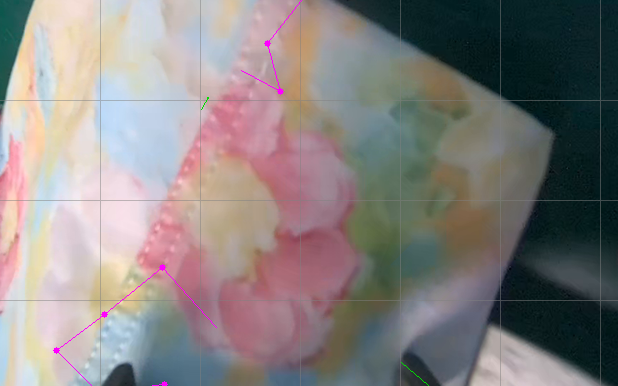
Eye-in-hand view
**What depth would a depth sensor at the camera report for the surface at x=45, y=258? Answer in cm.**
11.7cm

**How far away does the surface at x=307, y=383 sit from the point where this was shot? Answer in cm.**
9.7cm

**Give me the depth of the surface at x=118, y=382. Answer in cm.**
8.8cm

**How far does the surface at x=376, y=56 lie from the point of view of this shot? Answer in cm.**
8.4cm

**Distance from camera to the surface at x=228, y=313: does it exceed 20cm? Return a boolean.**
false

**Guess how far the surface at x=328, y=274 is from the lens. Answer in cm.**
9.2cm

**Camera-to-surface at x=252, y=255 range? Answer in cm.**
9.2cm

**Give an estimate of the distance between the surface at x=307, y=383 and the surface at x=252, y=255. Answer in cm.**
2.5cm

